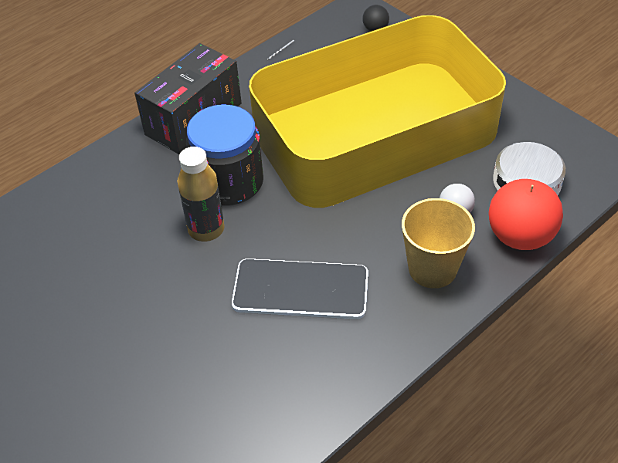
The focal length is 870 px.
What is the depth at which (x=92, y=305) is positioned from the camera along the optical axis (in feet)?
3.29

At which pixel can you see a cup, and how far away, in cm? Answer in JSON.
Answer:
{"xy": [436, 234], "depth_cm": 101.7}

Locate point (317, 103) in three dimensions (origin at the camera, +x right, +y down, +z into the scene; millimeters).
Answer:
(12, -178, 1209)

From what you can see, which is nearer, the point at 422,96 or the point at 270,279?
the point at 270,279

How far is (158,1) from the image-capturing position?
8.725 feet

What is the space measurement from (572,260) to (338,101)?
3.201 ft

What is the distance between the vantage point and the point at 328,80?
120.1cm

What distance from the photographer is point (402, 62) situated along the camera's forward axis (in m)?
1.24

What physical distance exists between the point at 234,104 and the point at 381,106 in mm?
202

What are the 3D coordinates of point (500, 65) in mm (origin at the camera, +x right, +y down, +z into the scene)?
(530, -461, 2416)

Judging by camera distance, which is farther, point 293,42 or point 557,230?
point 293,42

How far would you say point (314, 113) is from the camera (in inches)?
47.04

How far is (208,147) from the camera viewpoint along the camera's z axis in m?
1.02

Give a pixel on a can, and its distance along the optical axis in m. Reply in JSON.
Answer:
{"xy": [529, 165], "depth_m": 1.075}

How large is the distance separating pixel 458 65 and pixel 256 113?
0.982 ft

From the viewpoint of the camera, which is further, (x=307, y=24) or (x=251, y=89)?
(x=307, y=24)

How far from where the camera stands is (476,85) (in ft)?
3.88

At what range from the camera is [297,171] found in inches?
41.38

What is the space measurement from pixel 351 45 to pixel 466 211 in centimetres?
32.6
